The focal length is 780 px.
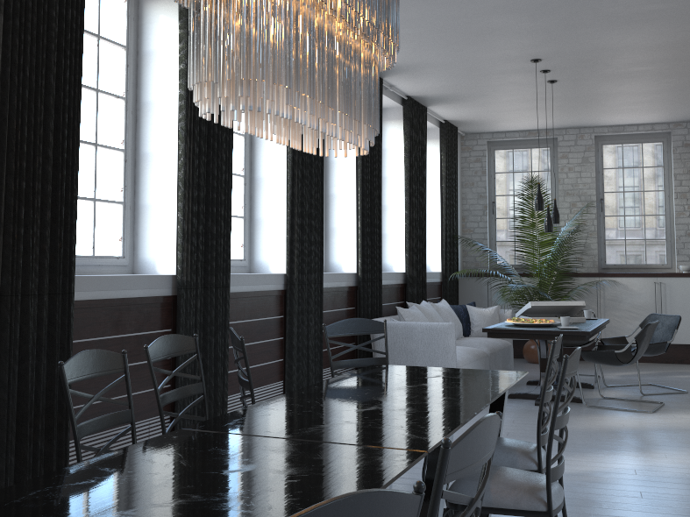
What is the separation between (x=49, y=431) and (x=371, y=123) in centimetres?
234

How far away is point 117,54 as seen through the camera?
498 centimetres

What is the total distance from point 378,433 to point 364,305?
16.7 ft

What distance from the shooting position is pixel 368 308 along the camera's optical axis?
787 centimetres

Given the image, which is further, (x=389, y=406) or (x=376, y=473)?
(x=389, y=406)

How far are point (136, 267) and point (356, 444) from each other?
3.03 metres

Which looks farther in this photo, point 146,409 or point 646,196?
point 646,196

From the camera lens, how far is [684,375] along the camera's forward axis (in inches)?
367

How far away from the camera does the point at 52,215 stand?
391 centimetres

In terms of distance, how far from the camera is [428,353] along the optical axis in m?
7.11

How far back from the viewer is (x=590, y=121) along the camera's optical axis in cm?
1082

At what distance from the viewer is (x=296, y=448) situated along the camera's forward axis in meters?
2.43

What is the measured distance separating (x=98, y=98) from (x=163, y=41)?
604 millimetres

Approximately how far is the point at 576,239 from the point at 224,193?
723 cm

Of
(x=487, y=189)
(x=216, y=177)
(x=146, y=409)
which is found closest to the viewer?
(x=146, y=409)

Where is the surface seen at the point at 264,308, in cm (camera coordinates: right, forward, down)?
(-63, 606, 38)

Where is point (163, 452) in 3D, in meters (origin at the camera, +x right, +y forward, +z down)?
(-0.55, 2.37, 0.58)

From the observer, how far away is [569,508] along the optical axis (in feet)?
13.7

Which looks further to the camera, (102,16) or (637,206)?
(637,206)

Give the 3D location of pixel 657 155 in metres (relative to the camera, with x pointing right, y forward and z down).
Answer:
(4.45, 11.10, -1.47)

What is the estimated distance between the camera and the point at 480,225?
11688 mm

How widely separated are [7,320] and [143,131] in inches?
74.8

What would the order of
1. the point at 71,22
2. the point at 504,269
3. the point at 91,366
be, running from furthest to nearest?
1. the point at 504,269
2. the point at 71,22
3. the point at 91,366
